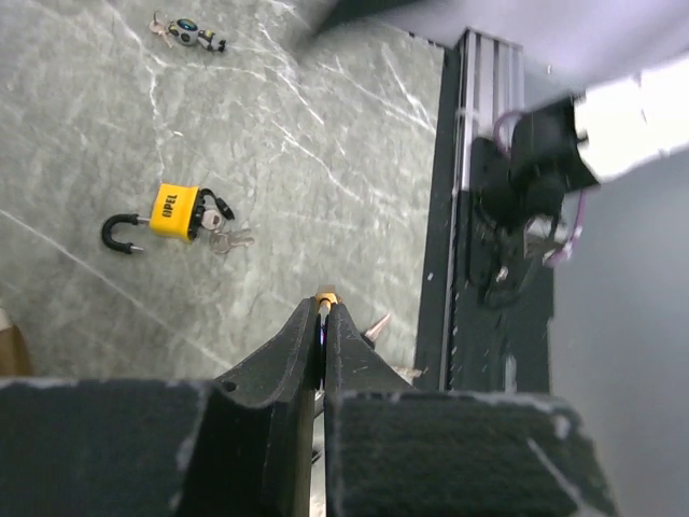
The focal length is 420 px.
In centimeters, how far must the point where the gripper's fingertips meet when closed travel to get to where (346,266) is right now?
27.6

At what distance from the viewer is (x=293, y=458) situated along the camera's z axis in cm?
6.9

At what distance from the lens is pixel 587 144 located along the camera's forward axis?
0.346 metres

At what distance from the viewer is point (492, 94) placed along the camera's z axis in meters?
0.574

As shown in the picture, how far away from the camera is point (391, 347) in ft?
1.341

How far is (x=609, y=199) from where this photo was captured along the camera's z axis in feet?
1.852

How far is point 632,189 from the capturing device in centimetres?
58.7

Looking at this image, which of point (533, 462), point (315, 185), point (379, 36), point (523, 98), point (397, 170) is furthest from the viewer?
point (523, 98)

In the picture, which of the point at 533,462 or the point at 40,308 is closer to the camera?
the point at 533,462

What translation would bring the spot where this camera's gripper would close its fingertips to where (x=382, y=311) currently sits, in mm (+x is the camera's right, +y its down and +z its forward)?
(45, 32, 270)

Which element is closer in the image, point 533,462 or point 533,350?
point 533,462

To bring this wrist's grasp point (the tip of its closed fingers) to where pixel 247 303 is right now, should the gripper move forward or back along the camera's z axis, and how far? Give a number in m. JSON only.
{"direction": "forward", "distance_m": 0.235}

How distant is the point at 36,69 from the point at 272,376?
1.568ft

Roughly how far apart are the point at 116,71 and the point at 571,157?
445 millimetres

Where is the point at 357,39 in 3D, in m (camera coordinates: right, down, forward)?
(0.019, -0.286, 0.540)

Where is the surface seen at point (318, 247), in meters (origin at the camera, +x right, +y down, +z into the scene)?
(-0.025, -0.014, 0.424)

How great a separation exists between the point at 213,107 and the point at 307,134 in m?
0.103

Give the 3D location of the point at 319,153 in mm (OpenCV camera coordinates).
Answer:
(-26, -118, 462)

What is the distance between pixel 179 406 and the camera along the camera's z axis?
3.3 centimetres

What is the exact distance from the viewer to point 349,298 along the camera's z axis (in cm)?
41.3

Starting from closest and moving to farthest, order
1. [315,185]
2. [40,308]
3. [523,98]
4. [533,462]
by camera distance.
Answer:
1. [533,462]
2. [40,308]
3. [315,185]
4. [523,98]

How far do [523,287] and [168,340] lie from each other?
1.199ft

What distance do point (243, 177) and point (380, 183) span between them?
0.149m

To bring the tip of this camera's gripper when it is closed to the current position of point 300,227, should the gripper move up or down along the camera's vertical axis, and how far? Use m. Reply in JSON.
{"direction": "up", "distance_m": 0.051}

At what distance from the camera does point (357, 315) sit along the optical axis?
41.0cm

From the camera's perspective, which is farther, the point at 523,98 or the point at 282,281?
the point at 523,98

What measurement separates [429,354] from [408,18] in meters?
0.475
